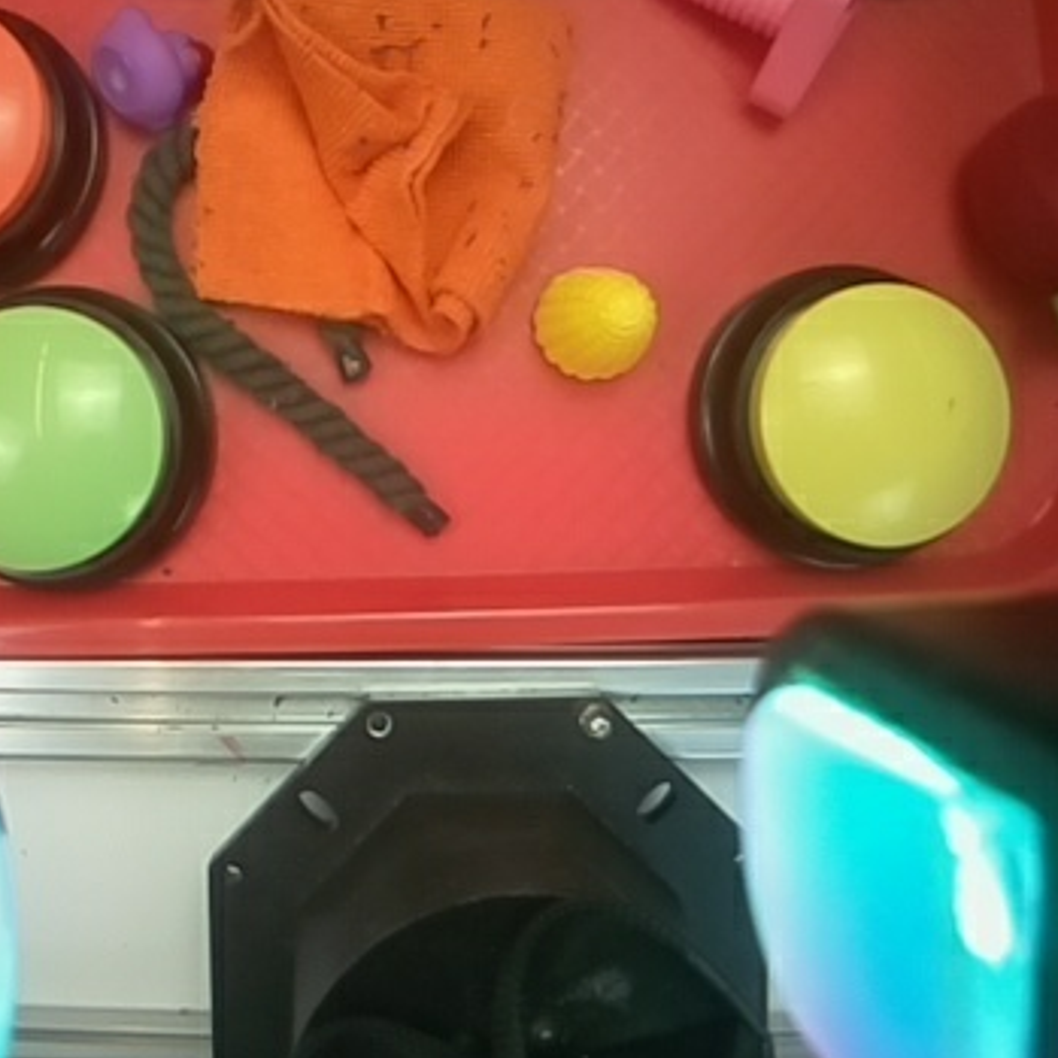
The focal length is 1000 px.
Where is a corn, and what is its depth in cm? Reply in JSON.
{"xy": [595, 322], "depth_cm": 27.4}
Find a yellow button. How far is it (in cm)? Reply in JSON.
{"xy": [874, 416], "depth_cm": 26.0}
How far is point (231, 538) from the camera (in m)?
0.296
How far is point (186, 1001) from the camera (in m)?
0.290
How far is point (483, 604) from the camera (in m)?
0.288
